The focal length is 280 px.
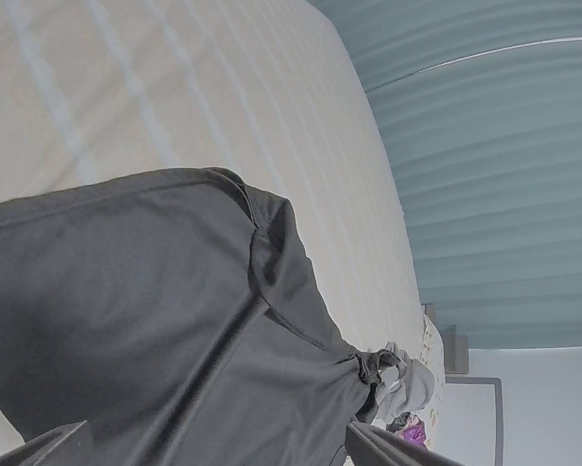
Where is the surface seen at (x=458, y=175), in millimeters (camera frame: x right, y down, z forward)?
(891, -327, 1447)

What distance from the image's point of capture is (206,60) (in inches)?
11.79

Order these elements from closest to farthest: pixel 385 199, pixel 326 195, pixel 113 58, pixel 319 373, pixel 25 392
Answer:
pixel 25 392
pixel 113 58
pixel 319 373
pixel 326 195
pixel 385 199

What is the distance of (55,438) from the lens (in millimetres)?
49

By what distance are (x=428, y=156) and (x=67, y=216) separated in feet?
5.42

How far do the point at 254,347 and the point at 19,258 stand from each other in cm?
21.6

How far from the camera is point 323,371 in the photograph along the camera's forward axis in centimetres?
35.8

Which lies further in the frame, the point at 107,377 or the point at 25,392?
the point at 107,377

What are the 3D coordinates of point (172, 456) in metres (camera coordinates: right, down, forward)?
(-0.081, 0.164, 0.148)

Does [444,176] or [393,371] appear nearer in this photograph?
[393,371]

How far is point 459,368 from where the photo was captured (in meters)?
1.53

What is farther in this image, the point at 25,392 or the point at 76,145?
the point at 76,145

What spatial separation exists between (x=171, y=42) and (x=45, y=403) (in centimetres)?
34.0

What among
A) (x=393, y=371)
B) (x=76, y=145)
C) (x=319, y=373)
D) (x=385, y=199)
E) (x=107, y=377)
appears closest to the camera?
(x=107, y=377)

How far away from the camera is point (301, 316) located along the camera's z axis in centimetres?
32.8

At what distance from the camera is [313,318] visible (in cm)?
35.2

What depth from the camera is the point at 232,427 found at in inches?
8.22

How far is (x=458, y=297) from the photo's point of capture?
1.68 meters

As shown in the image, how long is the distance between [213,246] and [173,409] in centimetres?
14.0

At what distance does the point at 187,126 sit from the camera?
25.0cm

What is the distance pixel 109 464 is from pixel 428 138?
1708 millimetres

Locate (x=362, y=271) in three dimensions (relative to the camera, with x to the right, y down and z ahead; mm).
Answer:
(153, 77, 596)

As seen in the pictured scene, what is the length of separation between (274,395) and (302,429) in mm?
89
